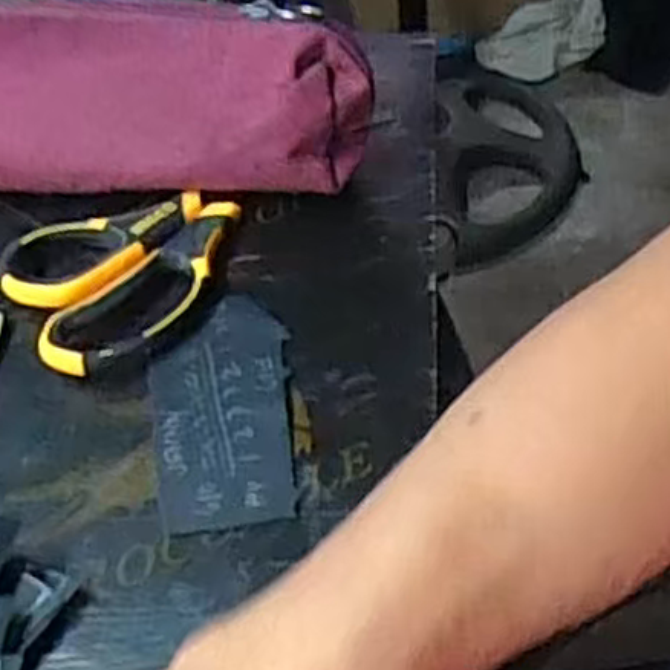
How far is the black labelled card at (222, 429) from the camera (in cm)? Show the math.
Edge pixels: (224, 297), (241, 528)
Real size ~ 8.9 cm
Size in the image = sqrt((241 - 224)**2 + (528 - 297)**2) = 232 px
Focal length ~ 1080 px
Depth = focal length * real size / size in the image = 1080 * 8.9 / 232 = 41.4 cm
